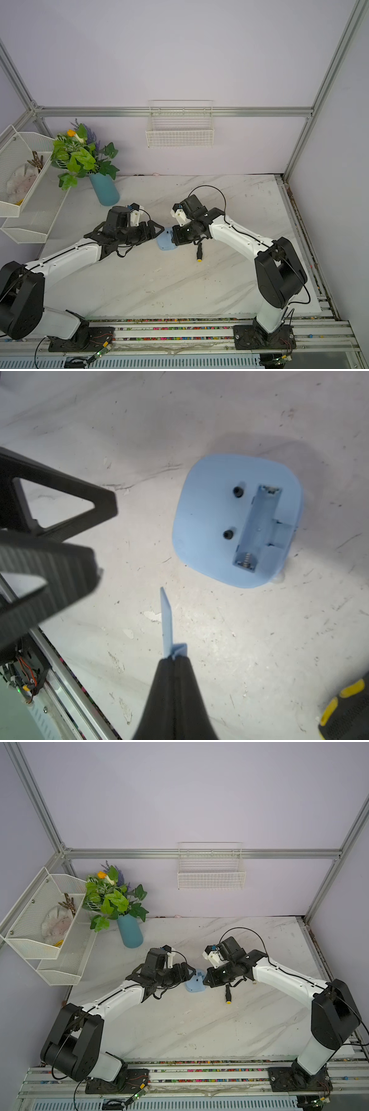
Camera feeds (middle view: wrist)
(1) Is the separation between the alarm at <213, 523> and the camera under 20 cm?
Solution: Yes.
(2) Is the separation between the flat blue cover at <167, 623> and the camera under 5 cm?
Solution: No.
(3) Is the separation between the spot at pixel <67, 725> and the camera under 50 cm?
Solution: Yes.
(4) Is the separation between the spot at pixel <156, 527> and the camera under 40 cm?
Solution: Yes.
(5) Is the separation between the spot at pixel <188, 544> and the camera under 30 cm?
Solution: Yes.
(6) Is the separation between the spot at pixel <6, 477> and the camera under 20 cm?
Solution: Yes.
